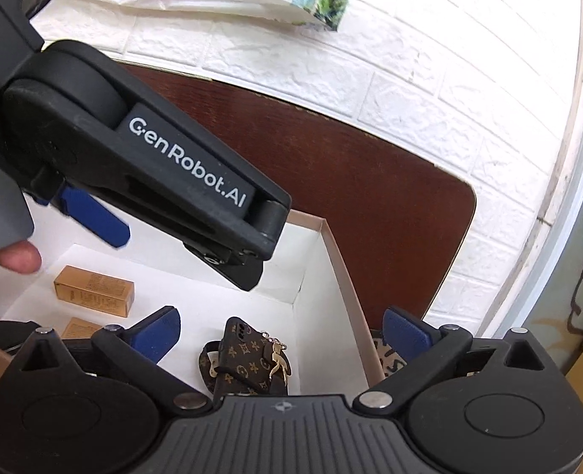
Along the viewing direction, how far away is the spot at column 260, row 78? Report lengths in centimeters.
32.9 cm from the camera.
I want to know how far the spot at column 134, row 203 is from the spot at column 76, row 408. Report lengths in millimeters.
Approximately 57 mm.
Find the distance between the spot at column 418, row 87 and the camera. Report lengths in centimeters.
Somewhere near 35.0 cm.
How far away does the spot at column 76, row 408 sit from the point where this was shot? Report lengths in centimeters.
I'd say 4.5 cm.
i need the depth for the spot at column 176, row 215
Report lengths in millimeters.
Roughly 79 mm.
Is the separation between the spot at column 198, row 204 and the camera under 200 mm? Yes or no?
yes
